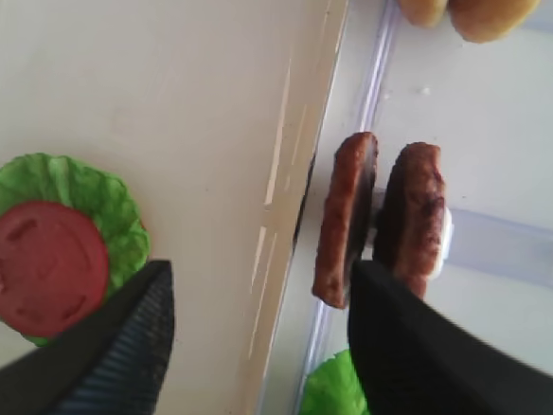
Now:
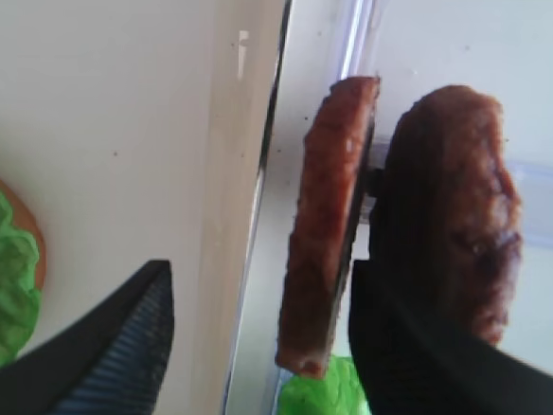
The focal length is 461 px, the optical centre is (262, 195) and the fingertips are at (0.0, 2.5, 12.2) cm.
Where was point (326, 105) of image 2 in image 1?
[343, 145]
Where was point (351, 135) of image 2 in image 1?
[356, 156]
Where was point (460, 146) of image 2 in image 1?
[415, 160]
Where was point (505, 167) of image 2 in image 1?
[438, 170]
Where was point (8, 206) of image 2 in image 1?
[138, 213]
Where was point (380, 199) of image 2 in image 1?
[379, 230]
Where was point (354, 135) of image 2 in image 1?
[357, 156]
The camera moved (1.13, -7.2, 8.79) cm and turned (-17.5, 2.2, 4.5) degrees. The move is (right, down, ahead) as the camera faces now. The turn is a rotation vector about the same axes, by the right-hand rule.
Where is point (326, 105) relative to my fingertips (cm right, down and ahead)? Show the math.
Same point in image 1: (343, 145)
Lens distortion: small
With the camera's turn undone = (343, 145) rotated by (17.5, -2.2, -4.5) degrees = (321, -13)
Disparity in y = -13 - 105 = -118 px
Pixels from centre = -13 - 195 = -208 px
Depth = (focal length * move down - pixels from centre * move ahead) / disparity = (461 * (-7.2) - (-208) * 8.79) / (-118) = (-3319.2 - (-1828.32)) / (-118) = -1490.88 / (-118) = 12.6 cm
Right of the camera = (x - centre x) * depth / focal length = (326 - 262) * 12.6 / 461 = 1.7 cm
Down from the camera = (y - centre y) * depth / focal length = (105 - 195) * 12.6 / 461 = -2.5 cm
From the fingertips = (right, down, depth) - fingertips = (1.7, -2.5, 12.6) - (0.0, 2.5, 12.2) = (1.7, -5.0, 0.4) cm
Between the fingers? no
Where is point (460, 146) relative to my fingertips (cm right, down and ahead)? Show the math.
Same point in image 1: (415, 160)
Lens distortion: small
With the camera's turn undone = (415, 160) rotated by (17.5, -2.2, -4.5) degrees = (397, -1)
Disparity in y = -1 - 146 = -147 px
Pixels from centre = -1 - 195 = -196 px
Depth = (focal length * move down - pixels from centre * move ahead) / disparity = (461 * (-7.2) - (-196) * 8.79) / (-147) = (-3319.2 - (-1722.84)) / (-147) = -1596.36 / (-147) = 10.9 cm
Right of the camera = (x - centre x) * depth / focal length = (460 - 262) * 10.9 / 461 = 4.7 cm
Down from the camera = (y - centre y) * depth / focal length = (146 - 195) * 10.9 / 461 = -1.2 cm
From the fingertips = (right, down, depth) - fingertips = (4.7, -1.2, 10.9) - (0.0, 2.5, 12.2) = (4.7, -3.7, -1.3) cm
Between the fingers? no
